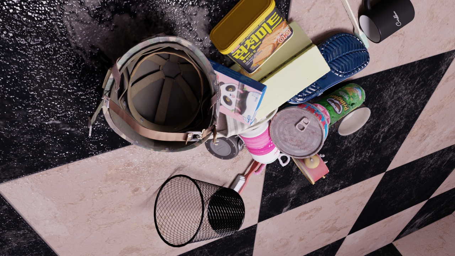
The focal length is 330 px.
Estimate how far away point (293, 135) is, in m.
0.747
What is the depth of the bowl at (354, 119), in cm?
98.7
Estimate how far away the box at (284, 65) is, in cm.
68.3
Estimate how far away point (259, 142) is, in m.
0.812
